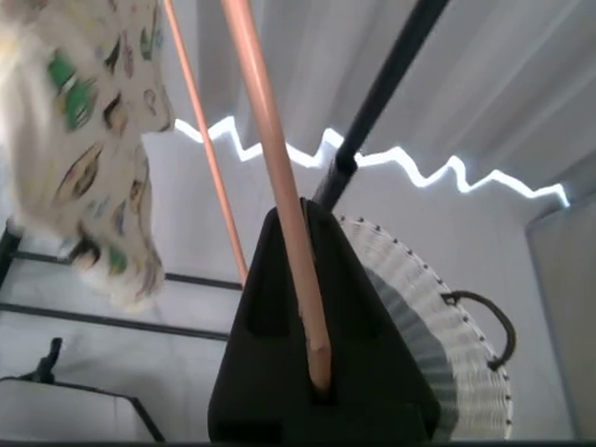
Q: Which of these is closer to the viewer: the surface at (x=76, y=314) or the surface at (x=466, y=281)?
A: surface at (x=76, y=314)
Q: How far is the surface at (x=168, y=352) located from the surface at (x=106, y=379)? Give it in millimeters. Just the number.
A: 169
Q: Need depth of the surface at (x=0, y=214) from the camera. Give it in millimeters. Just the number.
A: 1079
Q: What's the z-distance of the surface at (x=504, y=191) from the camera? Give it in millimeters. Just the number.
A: 1465
